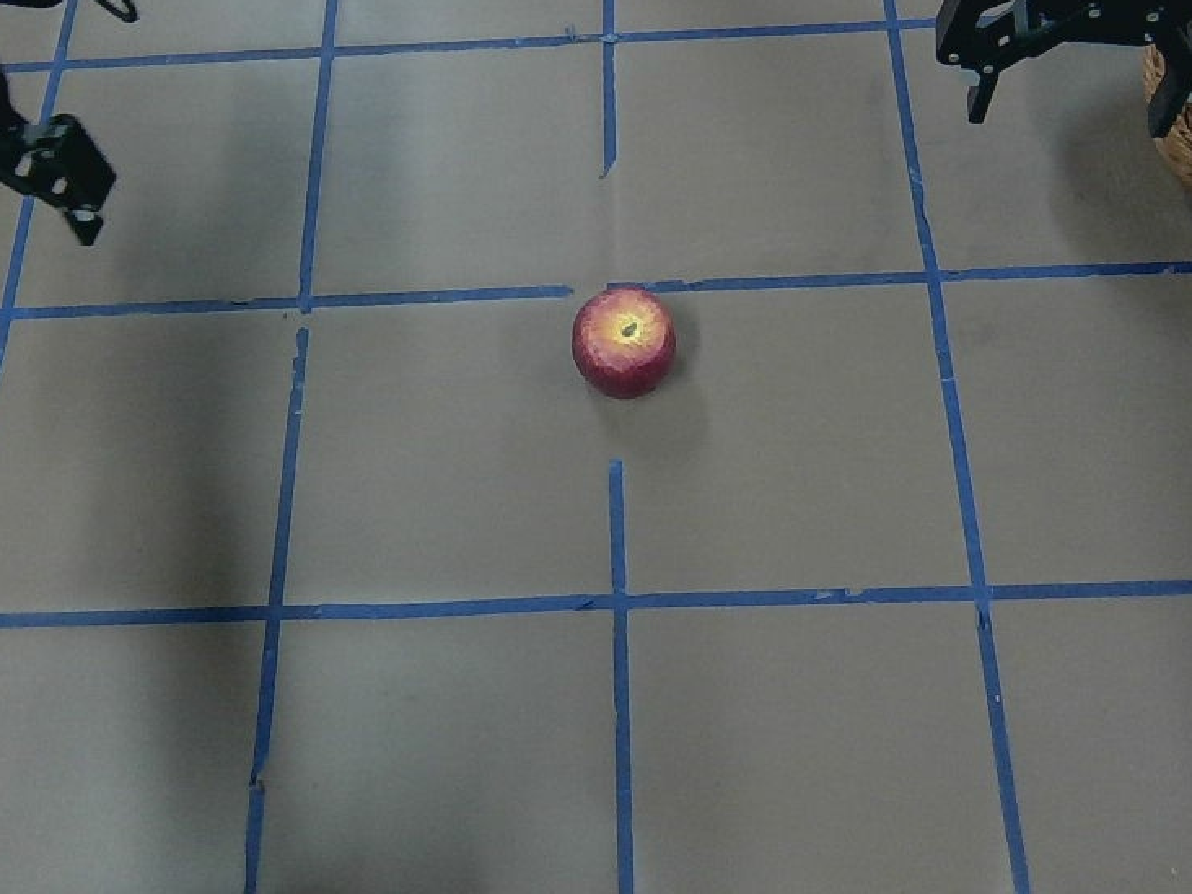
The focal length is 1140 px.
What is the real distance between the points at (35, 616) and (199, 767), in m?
0.166
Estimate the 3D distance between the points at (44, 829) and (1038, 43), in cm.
76.4
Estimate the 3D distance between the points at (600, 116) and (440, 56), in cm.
15.5
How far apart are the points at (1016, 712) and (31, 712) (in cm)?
66.0
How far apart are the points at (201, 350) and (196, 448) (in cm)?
7.9
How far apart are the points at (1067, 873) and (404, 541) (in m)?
0.477
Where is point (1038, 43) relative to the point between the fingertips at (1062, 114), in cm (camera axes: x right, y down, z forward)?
-3.7, -2.4, -6.1
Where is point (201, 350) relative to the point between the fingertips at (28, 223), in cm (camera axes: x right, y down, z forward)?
6.3, 8.8, 14.4
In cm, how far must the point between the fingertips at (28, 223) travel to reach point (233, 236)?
20.2
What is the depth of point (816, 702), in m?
0.749
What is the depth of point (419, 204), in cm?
92.4
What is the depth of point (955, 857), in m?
0.709
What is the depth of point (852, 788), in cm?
72.8
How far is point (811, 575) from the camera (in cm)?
78.6
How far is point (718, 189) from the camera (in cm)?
91.6
